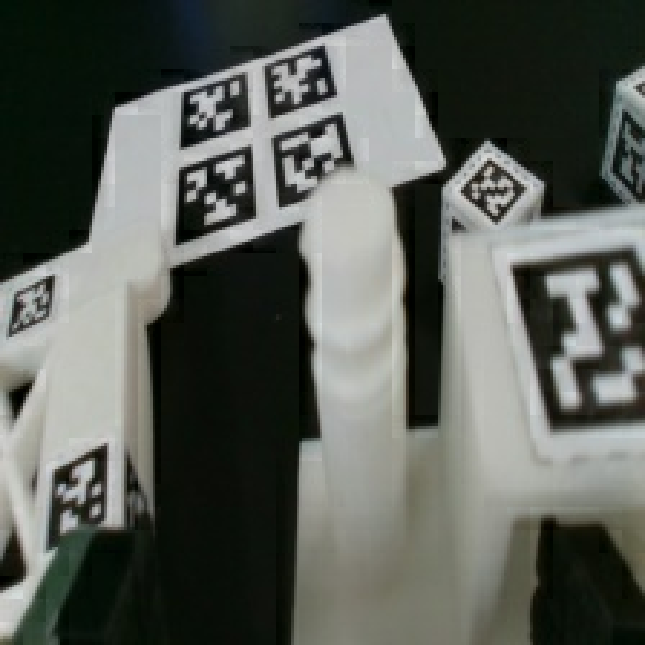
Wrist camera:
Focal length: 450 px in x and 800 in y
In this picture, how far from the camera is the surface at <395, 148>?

Somewhere near 27.5 cm.

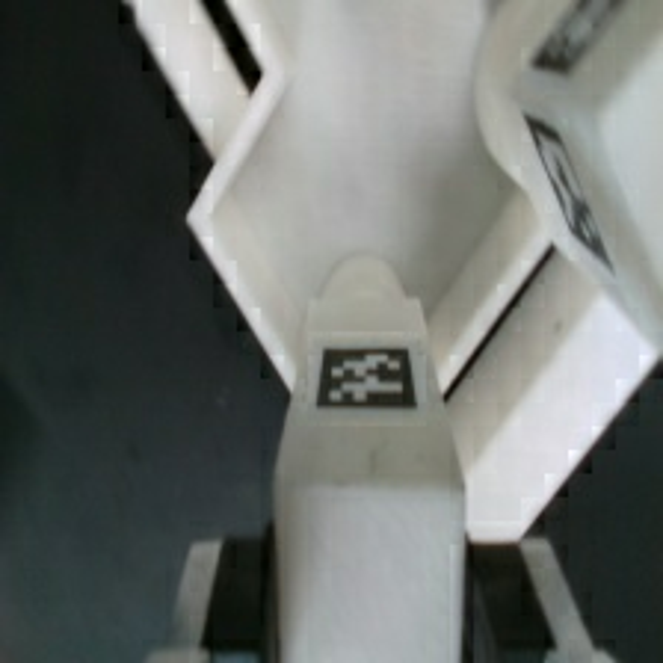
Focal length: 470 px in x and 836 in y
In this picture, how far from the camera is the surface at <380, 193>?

Somewhere near 15.0 cm.

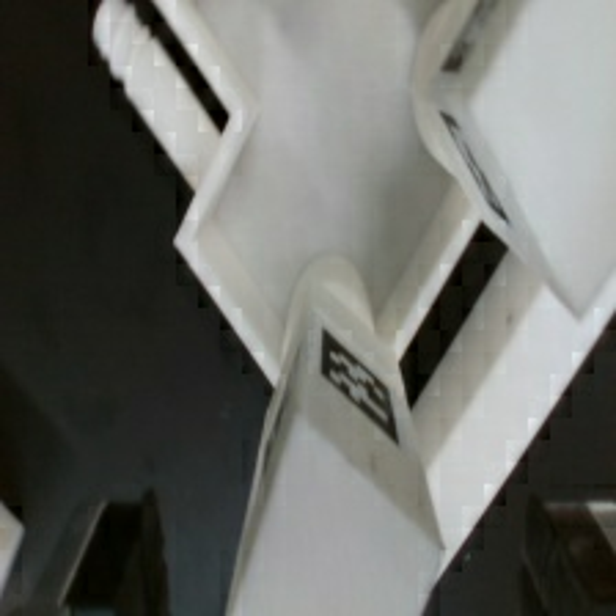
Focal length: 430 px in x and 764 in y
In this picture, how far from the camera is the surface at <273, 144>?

Somewhere near 16.0 cm.

